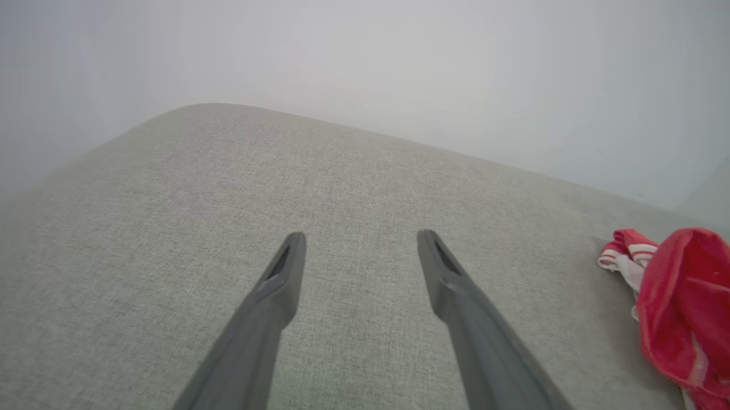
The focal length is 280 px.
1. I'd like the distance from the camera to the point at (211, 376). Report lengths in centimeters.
5.5 cm
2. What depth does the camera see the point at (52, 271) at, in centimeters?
16.6 cm
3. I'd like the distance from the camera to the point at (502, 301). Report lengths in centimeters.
19.9 cm
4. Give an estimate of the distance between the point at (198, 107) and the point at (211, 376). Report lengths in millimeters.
433 mm
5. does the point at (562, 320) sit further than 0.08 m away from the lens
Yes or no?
Yes
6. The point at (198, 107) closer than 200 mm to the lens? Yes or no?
No
